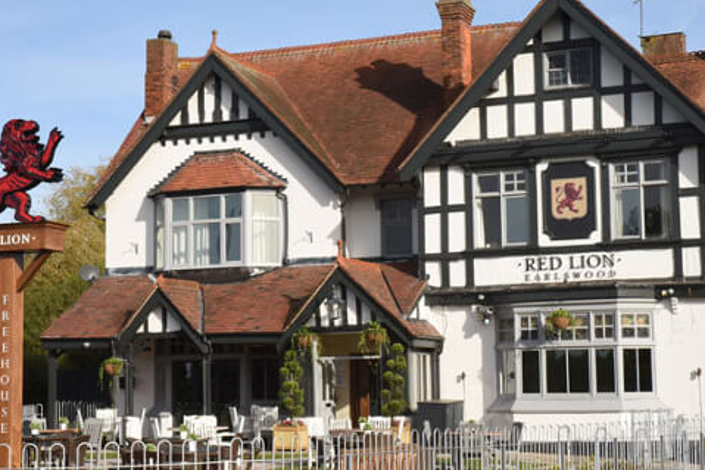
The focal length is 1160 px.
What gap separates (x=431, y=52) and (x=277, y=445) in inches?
480

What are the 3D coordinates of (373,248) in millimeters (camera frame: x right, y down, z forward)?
(494, 317, 27839)

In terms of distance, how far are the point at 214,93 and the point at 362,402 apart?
8374mm

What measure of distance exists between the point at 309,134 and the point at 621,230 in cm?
814

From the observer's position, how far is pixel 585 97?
25406 mm

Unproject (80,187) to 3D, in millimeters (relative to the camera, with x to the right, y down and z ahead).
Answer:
(-12027, -2081, 51612)

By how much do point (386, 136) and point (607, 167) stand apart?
580 cm

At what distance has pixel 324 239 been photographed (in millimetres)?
27723

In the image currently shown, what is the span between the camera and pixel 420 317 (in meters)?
25.9

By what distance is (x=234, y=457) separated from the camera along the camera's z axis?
18456 mm

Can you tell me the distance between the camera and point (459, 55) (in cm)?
2852

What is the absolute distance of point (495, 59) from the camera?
25637 millimetres

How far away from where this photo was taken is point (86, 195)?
50.9m

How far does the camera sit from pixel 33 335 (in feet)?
132

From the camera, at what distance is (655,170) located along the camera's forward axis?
24919 mm

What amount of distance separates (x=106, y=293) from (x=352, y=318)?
6.97 metres

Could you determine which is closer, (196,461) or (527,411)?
(196,461)

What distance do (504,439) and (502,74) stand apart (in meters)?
11.2

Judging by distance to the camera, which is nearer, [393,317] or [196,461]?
[196,461]

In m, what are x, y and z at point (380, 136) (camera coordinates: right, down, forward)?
(0.69, -2.42, 28.50)
